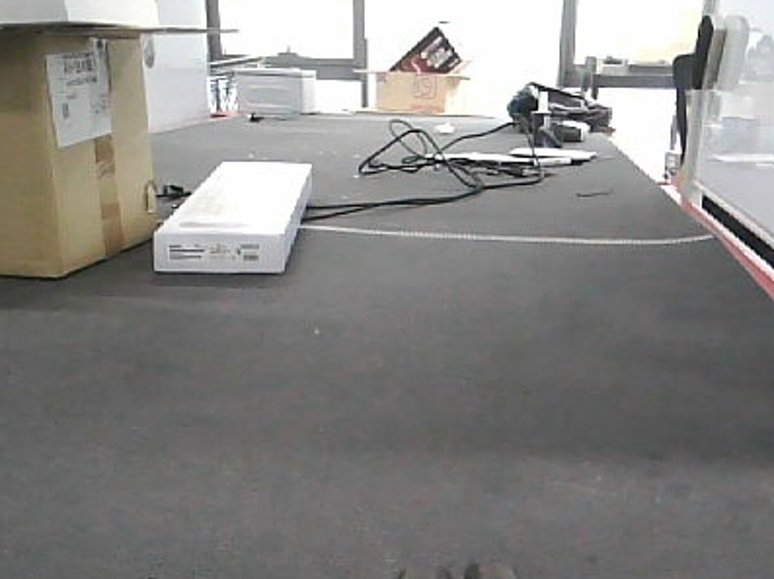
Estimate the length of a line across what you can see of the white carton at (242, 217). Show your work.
Real size ~ 14.9 cm
Edge pixels: (170, 217), (301, 217)
Size in pixels = 301 - 170 = 131 px
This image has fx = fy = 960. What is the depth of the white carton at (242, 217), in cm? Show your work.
Depth = focal length * real size / size in pixels = 960 * 14.9 / 131 = 109.2 cm
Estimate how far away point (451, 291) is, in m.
1.015
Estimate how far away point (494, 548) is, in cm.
50.4
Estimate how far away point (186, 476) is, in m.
0.576
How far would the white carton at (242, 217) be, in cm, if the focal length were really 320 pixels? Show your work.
Depth = focal length * real size / size in pixels = 320 * 14.9 / 131 = 36.4 cm
